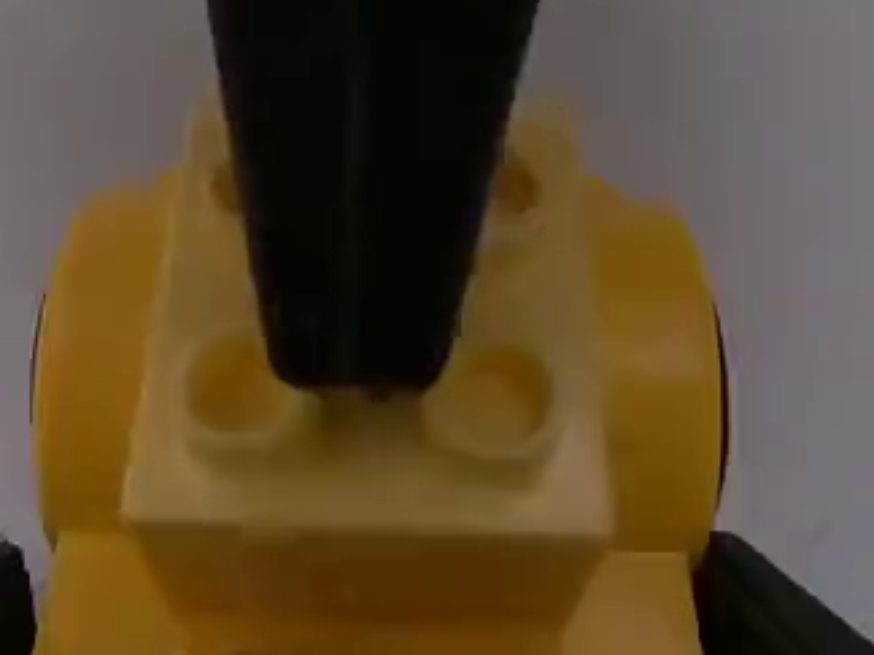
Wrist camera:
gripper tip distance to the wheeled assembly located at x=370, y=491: 3.3 centimeters
